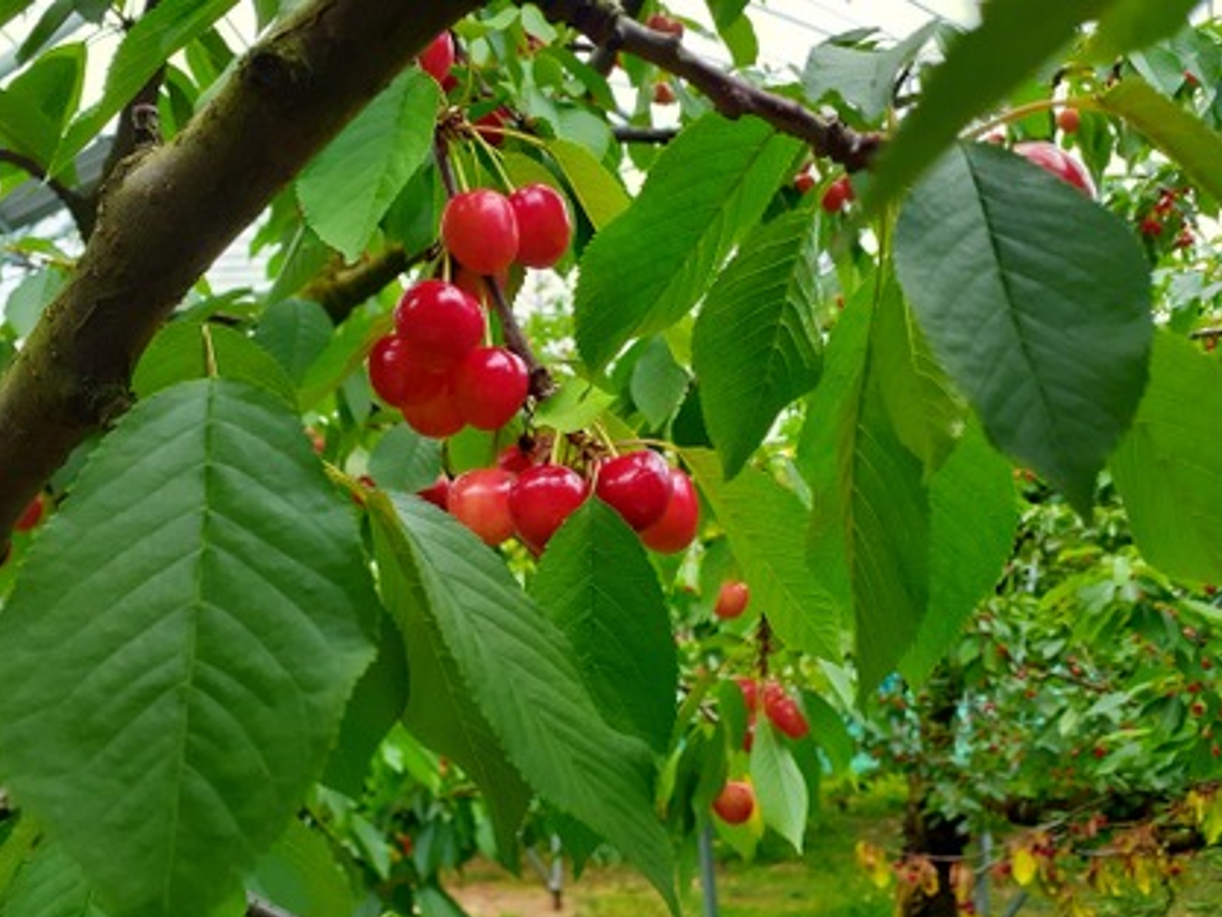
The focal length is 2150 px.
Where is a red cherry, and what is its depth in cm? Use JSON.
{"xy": [438, 323], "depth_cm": 61.6}
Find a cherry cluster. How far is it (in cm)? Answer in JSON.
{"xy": [564, 490], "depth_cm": 57.8}
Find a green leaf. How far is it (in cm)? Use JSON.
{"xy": [180, 657], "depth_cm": 38.0}
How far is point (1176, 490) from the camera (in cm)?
45.0
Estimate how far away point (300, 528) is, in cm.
40.2
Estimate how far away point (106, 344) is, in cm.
45.1
